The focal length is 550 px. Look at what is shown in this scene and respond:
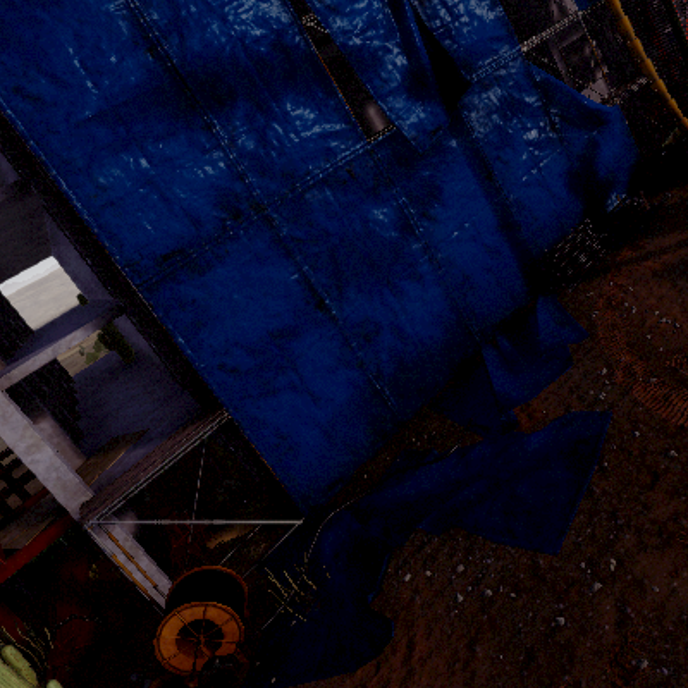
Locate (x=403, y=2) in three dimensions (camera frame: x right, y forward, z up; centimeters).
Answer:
(188, 1615, 1087)

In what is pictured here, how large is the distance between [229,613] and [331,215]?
10262mm

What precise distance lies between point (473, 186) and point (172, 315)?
35.3 ft

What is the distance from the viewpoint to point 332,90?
15.9m

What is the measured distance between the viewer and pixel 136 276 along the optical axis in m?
14.1

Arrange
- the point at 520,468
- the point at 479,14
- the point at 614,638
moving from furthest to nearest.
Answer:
the point at 479,14 > the point at 520,468 > the point at 614,638

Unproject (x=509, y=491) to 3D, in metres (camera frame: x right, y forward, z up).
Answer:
(3.79, 12.59, -3.24)

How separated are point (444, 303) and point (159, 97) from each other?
10439 millimetres

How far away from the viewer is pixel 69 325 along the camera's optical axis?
19.9 metres

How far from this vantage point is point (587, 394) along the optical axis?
13.9 meters

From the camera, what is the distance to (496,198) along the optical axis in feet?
62.0

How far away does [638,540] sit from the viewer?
9.95 m

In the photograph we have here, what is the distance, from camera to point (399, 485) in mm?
15314

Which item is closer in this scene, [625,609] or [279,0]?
[625,609]

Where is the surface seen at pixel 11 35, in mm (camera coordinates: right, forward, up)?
(-7504, 12529, 7062)

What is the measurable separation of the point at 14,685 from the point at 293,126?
14.5 metres

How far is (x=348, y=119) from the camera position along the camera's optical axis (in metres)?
16.2

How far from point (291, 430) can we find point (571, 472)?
7679mm

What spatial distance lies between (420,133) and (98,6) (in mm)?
9287

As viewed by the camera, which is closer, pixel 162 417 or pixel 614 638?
pixel 614 638

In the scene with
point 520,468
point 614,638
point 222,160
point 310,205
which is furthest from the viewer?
point 310,205

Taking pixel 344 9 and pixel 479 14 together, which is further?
pixel 479 14

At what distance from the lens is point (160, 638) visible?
13.0 metres
